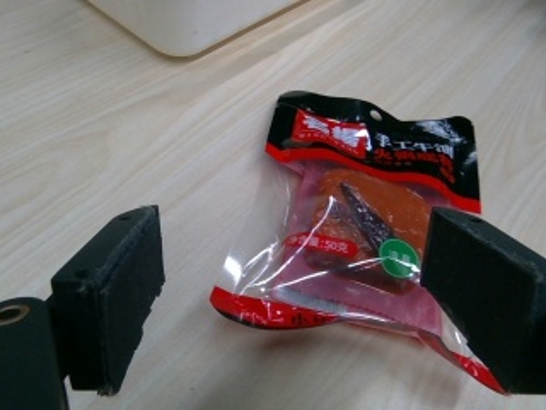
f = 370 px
(1) What's the distance to point (173, 373) from the camera position, in cm? Roughly is fine.
Solution: 14 cm
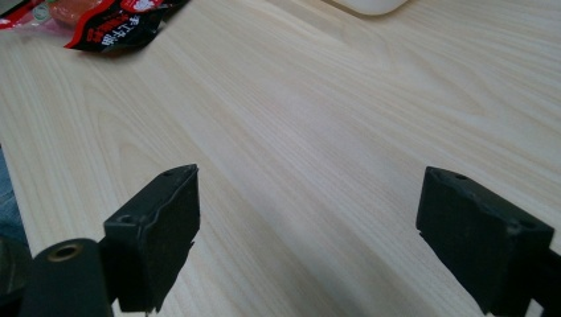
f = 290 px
(2) What's the distance to point (311, 97) from the camera position, in cm? Roughly is fine.
Solution: 19 cm
